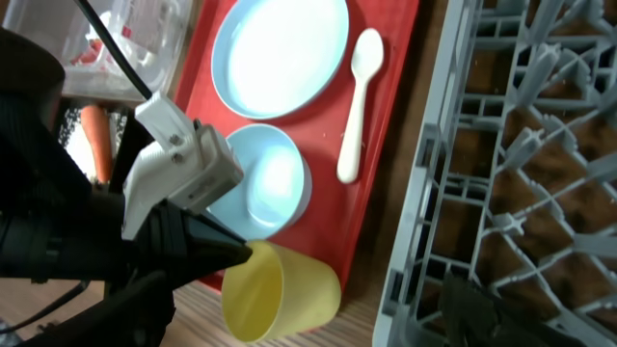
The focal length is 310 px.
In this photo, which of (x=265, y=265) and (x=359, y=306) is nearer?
(x=265, y=265)

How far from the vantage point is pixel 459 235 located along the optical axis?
0.266 m

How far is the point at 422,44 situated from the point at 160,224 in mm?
285

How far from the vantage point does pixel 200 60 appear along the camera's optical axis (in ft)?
1.448

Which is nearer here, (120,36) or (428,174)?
(428,174)

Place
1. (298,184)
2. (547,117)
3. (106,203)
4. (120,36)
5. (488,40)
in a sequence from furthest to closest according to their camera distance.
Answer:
(120,36) > (298,184) > (488,40) > (547,117) > (106,203)

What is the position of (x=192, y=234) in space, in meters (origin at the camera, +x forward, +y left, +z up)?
(0.209, 0.075, -0.041)

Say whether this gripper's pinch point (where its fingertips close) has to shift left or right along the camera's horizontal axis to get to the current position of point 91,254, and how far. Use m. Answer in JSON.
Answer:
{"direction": "left", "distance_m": 0.120}

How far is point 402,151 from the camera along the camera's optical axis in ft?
0.982

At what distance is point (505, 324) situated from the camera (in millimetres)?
65

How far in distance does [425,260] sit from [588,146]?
0.495 ft

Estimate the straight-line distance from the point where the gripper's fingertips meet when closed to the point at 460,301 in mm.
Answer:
43

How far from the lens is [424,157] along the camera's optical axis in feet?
0.680

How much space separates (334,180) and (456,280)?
23.9 centimetres

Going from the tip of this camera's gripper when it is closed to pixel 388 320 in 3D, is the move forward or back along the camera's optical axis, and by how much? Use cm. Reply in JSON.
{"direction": "forward", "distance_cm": 9.7}

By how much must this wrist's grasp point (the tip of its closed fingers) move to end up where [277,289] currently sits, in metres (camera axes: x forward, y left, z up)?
(0.162, 0.023, -0.061)

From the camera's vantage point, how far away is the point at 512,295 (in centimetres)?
24.3

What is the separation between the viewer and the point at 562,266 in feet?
0.758

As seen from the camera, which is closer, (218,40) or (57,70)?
(57,70)

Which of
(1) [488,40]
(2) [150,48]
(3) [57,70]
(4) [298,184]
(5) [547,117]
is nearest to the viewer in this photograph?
(3) [57,70]

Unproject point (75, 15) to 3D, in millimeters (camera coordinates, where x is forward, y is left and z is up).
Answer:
(594, 440, 302)

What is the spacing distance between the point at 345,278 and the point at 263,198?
0.415 feet

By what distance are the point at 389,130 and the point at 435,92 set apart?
108mm

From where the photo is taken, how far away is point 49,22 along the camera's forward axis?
0.567m

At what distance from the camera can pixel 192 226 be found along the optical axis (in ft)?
0.706

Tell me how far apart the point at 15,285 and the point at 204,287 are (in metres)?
0.444

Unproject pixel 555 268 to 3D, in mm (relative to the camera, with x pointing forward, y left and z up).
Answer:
(233, -189, -72)
